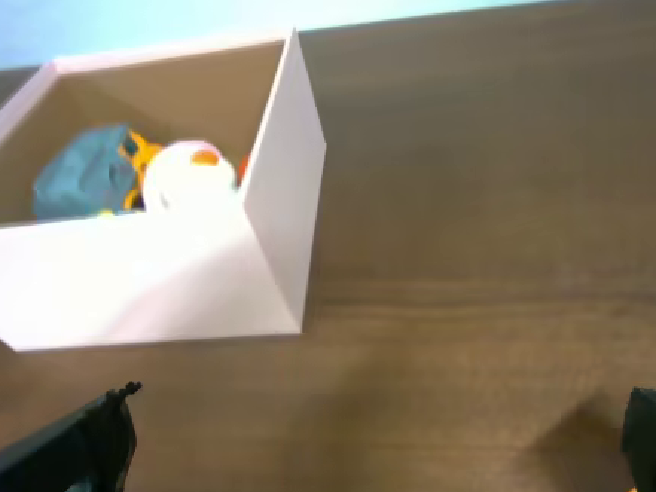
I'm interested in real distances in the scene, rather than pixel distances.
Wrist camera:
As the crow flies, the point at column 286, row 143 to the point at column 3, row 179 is 18.3 cm.
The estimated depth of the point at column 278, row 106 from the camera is 28.1 cm.
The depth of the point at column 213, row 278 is 25.0 cm.
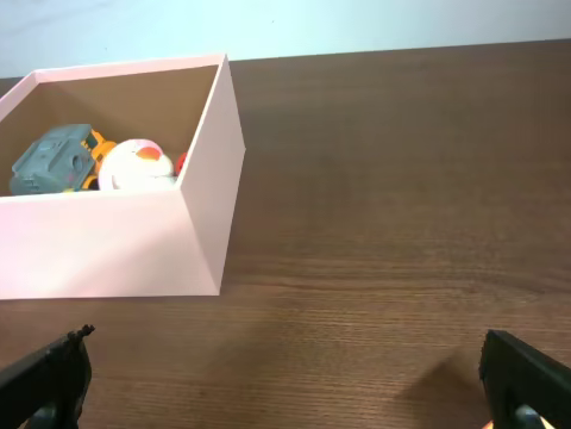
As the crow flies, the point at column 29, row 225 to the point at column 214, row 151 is 13.0 cm.
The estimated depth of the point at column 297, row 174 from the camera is 37.1 cm.
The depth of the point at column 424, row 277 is 27.6 cm.
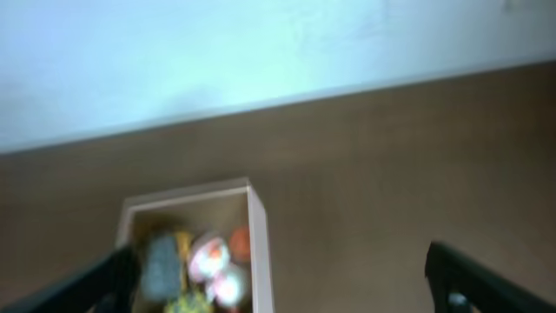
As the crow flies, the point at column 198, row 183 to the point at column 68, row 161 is 34.2 cm.
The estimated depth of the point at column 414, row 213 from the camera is 43.4 cm.
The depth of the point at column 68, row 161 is 63.6 cm.
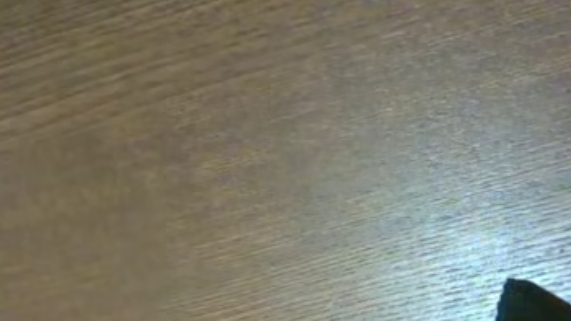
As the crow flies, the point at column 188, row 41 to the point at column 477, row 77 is 12.0 cm.
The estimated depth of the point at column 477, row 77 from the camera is 22.7 cm.
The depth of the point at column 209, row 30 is 21.3 cm.
